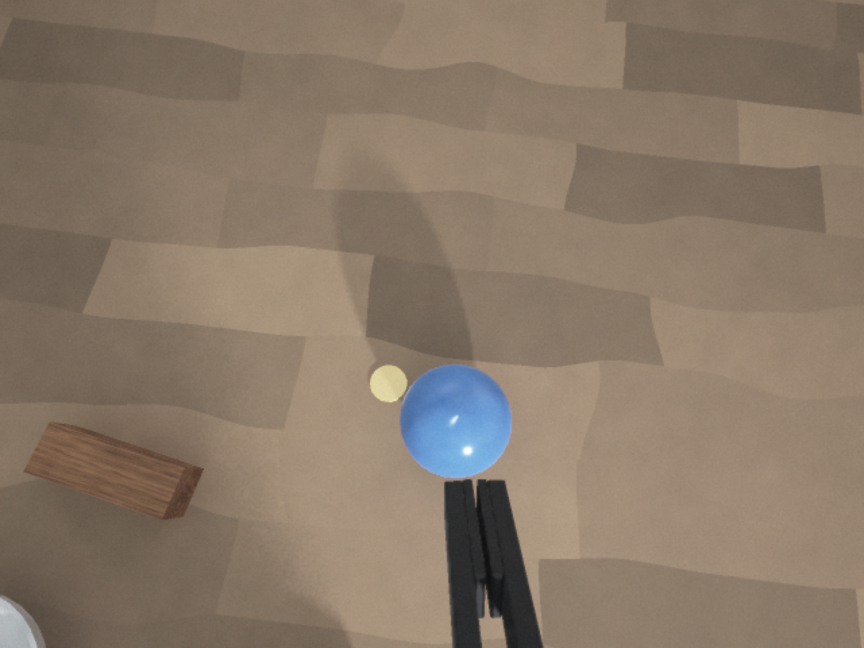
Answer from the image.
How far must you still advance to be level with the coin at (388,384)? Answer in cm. about 22.6 cm
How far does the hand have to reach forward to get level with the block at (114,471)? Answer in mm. about 169 mm
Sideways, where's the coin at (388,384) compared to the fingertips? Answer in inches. 1.3 in left
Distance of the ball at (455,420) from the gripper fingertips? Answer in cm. about 17.7 cm
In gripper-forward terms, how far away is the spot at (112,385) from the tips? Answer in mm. about 226 mm
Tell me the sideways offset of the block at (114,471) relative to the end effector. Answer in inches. 7.4 in left
